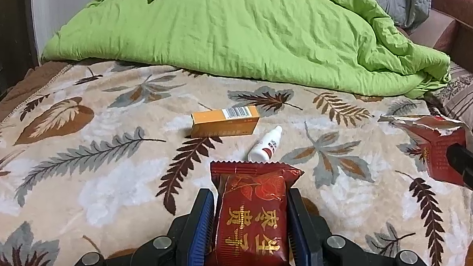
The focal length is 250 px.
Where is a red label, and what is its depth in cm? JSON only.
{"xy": [264, 145], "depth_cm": 34.6}
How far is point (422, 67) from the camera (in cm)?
63.7
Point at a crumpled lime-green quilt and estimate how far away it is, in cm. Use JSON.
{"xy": [243, 26], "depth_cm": 60.5}
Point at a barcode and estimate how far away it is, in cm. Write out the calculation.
Position in the image: (238, 112)
Edges: (223, 114), (250, 111)
Size in the image = sqrt((250 - 223)**2 + (114 - 111)**2) = 27 px
Actual size ~ 4.2 cm
Depth = focal length * actual size / size in the image = 250 * 4.2 / 27 = 38.9 cm
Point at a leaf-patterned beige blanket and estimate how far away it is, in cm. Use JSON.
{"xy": [71, 185], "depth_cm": 25.1}
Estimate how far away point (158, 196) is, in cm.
26.9
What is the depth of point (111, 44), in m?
0.52
